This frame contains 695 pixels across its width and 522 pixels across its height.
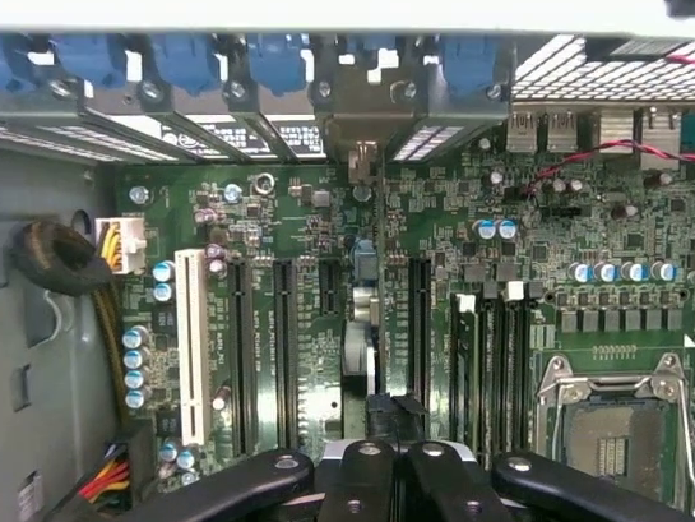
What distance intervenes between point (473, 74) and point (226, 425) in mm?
191

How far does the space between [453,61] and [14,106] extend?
3.97 inches

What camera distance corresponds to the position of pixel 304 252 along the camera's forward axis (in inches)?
9.09

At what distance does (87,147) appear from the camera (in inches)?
6.76

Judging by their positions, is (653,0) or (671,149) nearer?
(653,0)

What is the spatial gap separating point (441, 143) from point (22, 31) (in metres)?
0.120

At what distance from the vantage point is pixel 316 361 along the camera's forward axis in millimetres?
235

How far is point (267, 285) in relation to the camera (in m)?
0.231

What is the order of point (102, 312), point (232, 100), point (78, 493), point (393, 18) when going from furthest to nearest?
point (102, 312), point (78, 493), point (232, 100), point (393, 18)

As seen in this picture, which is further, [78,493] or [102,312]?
[102,312]

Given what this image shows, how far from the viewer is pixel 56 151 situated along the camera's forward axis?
17.8 cm

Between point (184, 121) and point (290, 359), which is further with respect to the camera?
point (290, 359)

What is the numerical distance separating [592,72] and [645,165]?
0.068 meters

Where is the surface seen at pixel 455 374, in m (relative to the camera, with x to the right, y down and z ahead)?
(0.051, 0.053, 0.235)

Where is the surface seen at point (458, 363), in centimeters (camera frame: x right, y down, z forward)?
(5.2, 4.7, 23.2)

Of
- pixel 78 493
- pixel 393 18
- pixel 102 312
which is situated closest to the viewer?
pixel 393 18

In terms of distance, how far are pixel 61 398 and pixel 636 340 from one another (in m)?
0.253

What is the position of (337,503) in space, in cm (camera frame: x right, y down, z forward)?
(-0.2, 4.2, 8.6)

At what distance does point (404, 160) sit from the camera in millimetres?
214

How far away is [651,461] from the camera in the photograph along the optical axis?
239 millimetres

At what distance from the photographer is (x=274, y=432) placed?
0.236m

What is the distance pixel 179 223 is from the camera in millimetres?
229

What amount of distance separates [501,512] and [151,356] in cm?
18.8
